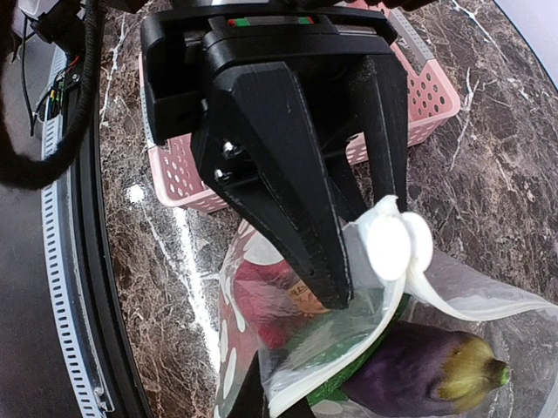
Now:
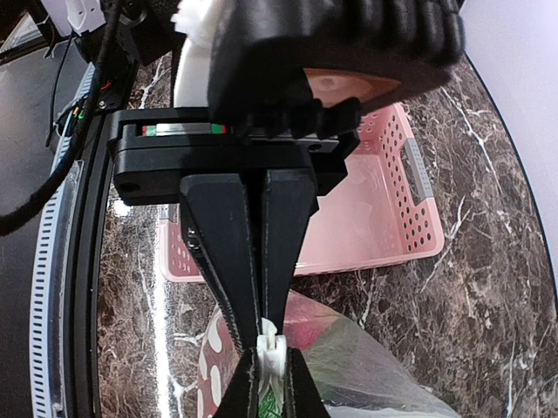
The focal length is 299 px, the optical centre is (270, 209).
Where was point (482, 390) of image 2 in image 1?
[541, 271]
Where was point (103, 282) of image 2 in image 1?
[113, 244]
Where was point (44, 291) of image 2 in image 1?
[60, 273]
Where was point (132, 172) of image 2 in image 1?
moved
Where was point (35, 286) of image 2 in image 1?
[50, 274]
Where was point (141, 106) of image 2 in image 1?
[114, 66]
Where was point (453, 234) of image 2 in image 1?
[468, 106]
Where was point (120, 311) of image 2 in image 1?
[136, 268]
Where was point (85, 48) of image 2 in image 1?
[44, 31]
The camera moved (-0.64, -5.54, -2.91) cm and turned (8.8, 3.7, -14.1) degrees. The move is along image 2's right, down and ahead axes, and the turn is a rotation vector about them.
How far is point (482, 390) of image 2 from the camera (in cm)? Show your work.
Same point in image 1: (541, 271)
Lens distortion: too large to triangulate
Depth ~ 28.7 cm
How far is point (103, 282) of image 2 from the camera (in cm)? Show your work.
Same point in image 1: (113, 244)
Lens distortion: too large to triangulate
Depth ~ 34.6 cm
